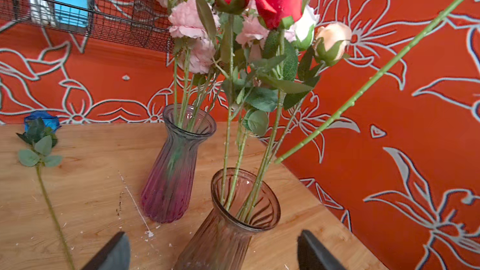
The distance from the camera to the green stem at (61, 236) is 36.9 cm.
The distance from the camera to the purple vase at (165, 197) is 42.8 cm.
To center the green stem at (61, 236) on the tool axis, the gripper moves 25.4 cm to the left and 24.6 cm down.
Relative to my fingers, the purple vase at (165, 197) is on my left.
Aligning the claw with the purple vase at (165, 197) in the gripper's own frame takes 9.0 cm to the left and 23.4 cm down.
